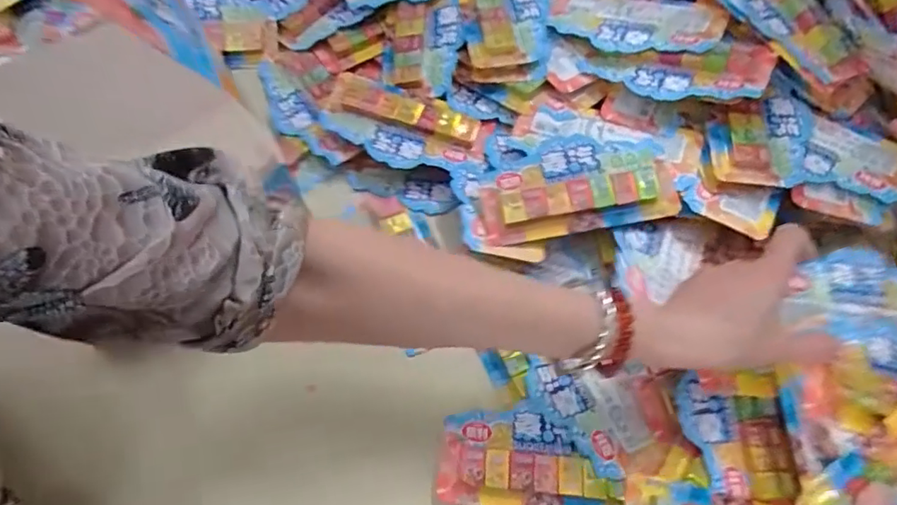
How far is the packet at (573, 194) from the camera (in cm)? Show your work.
Edges: (476, 203), (668, 167)
Real size ≈ 15.1 cm
Size in pixels = √((668 − 476)² + (203 − 167)²) = 195 px
Focal length ≈ 540 px
Depth = focal length × real size ÷ size in pixels = 540 × 15.1 ÷ 195 = 41.8 cm
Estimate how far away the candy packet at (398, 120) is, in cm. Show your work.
Edges: (326, 103), (484, 152)
Real size ≈ 14.3 cm
Size in pixels = √((484 − 326)² + (152 − 103)²) = 165 px
Depth = focal length × real size ÷ size in pixels = 540 × 14.3 ÷ 165 = 46.8 cm
